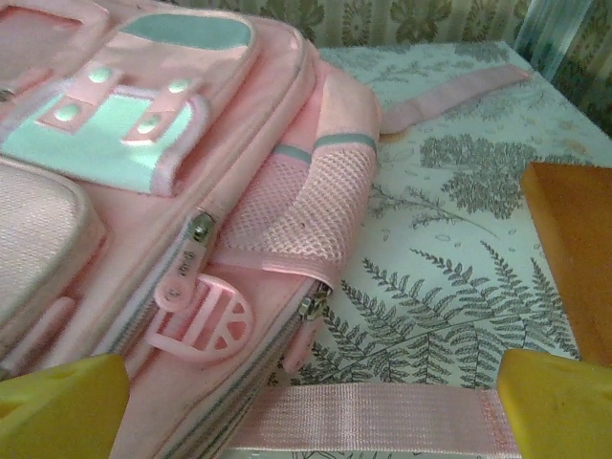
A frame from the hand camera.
1. What distance separates the spot at pixel (527, 212) from the spot at pixel (164, 426), in mm? Roughly is fine.
232
2. What distance separates the spot at pixel (71, 38) from the spot at pixel (469, 95), in mm? Roughly is fine.
324
3. What distance separates the spot at pixel (31, 152) from the spot at pixel (23, 61), in mm? Roughly is fine.
101
4. Need depth of the spot at pixel (31, 152) from the camera. Use mm. Roughly is fine.
200
5. Who is nearer to the camera, the spot at pixel (409, 369) or the spot at pixel (164, 426)?
spot at pixel (164, 426)
6. From the camera, how far is the spot at pixel (469, 95), in mm? Roughly is fine.
333
